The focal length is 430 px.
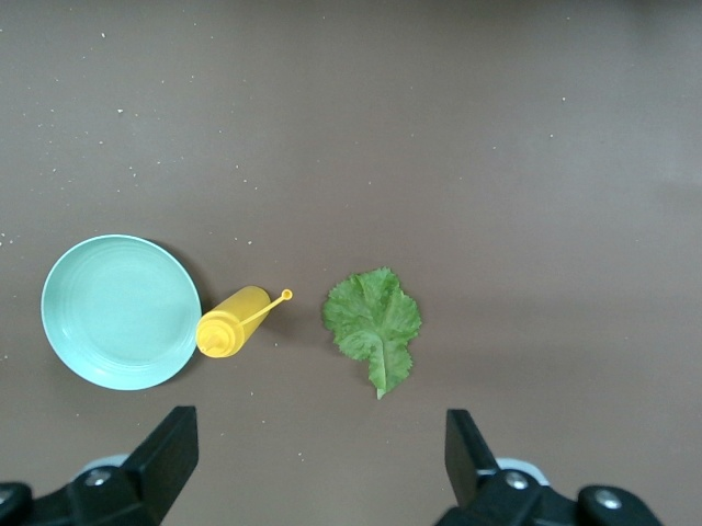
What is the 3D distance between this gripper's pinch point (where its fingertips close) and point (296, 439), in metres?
0.45

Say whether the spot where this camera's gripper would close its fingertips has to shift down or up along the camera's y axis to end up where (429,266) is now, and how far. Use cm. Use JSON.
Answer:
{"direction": "up", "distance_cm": 5.8}

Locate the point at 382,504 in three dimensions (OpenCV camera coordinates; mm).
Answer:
(39, 335, 588)

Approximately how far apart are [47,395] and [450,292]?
1.811ft

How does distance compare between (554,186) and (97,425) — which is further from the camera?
(97,425)

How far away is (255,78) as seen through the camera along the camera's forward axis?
511 mm

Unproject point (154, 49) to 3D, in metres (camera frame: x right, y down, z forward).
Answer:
(-0.240, -0.259, 0.505)

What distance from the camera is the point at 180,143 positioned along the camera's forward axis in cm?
52.0

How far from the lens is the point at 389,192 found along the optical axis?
53.1 centimetres

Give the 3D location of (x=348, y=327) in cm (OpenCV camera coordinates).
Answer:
(-0.7, 7.9, 54.4)

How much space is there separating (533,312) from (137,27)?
23.80 inches

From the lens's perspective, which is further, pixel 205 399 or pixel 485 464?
pixel 205 399

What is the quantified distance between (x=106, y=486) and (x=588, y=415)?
62.4 centimetres

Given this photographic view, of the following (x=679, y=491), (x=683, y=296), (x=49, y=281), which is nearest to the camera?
(x=49, y=281)

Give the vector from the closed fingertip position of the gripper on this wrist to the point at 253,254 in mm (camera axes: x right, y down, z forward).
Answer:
(-116, -73, 376)

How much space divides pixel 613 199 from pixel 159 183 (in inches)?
22.53

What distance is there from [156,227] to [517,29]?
1.660 ft

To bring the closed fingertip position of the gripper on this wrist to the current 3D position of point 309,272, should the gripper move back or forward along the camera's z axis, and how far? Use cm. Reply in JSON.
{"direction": "forward", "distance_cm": 38.0}

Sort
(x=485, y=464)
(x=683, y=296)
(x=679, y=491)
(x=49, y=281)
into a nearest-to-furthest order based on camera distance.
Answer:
1. (x=485, y=464)
2. (x=49, y=281)
3. (x=683, y=296)
4. (x=679, y=491)

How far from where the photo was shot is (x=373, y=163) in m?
0.53

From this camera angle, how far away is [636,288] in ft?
1.81

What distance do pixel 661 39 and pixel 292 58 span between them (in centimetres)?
44.8

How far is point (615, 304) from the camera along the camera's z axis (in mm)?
553

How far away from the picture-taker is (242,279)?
21.41 inches

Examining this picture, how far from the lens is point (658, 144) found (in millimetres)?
526

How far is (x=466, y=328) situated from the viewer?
555 millimetres

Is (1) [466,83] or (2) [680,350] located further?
(2) [680,350]
